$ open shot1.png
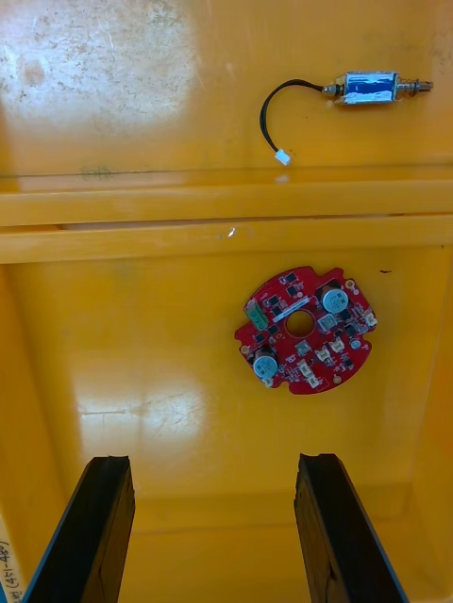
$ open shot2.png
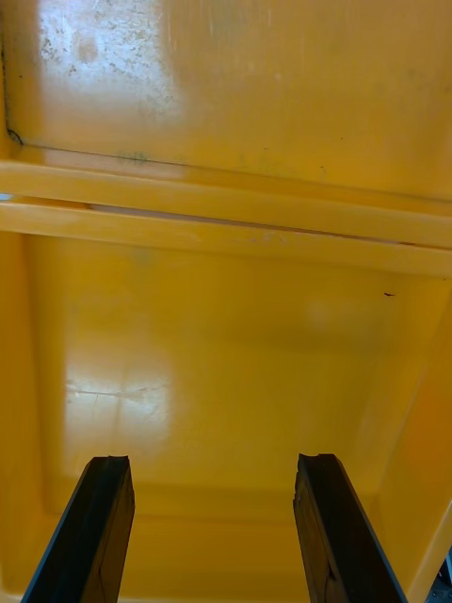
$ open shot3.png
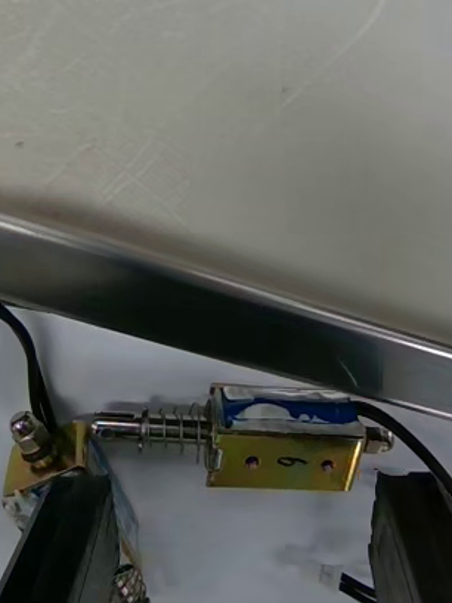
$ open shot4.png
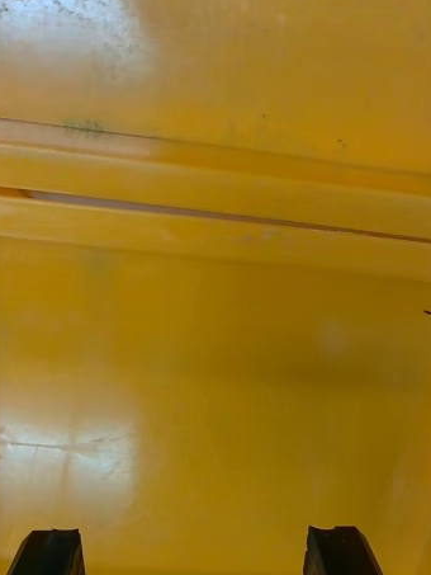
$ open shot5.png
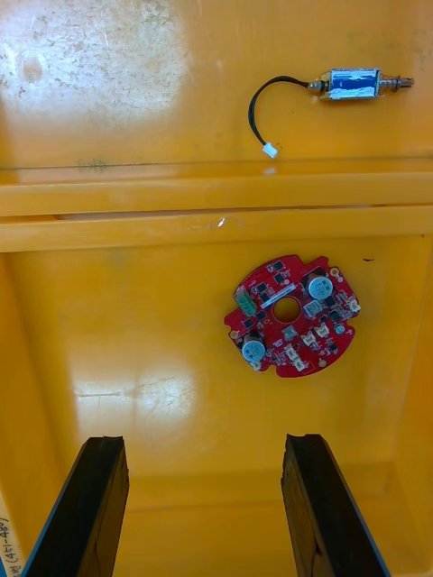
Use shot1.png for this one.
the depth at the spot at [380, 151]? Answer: Approximately 22.5cm.
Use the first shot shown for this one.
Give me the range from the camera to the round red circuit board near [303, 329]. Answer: Approximately 26.2cm.
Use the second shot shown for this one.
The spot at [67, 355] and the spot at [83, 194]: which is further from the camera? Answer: The spot at [67, 355].
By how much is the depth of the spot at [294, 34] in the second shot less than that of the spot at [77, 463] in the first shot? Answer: 9.6cm.
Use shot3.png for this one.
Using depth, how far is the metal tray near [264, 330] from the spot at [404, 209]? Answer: Approximately 4.7cm.
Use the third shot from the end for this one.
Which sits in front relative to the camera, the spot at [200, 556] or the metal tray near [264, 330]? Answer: The metal tray near [264, 330].
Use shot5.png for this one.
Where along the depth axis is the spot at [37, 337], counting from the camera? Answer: Approximately 26.6cm.
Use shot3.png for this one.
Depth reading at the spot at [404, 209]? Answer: Approximately 11.7cm.
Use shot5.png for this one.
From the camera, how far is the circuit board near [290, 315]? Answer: Approximately 26.2cm.
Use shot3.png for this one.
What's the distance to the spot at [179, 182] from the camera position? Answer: Approximately 11.0cm.
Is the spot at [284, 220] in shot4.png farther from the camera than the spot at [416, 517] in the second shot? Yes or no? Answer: No.
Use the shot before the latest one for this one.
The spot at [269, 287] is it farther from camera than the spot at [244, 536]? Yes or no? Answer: No.
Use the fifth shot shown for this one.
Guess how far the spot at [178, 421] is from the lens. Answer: Approximately 29.7cm.
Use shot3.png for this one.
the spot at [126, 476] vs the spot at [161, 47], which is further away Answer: The spot at [126, 476].
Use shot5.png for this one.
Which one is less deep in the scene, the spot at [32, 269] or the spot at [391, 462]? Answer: The spot at [32, 269].
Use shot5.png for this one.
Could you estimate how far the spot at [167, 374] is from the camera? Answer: Approximately 28.0cm.
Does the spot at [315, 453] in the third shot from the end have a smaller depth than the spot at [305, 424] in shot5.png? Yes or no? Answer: Yes.
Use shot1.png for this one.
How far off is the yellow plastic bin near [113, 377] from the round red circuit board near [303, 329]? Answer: Approximately 14.3cm.
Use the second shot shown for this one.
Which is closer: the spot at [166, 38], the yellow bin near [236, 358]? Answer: The spot at [166, 38].
